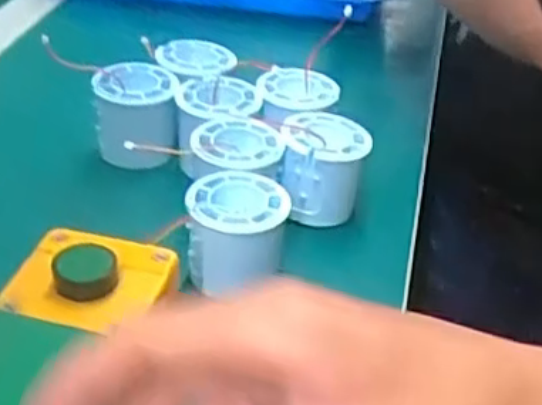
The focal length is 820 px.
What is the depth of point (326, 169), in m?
0.49
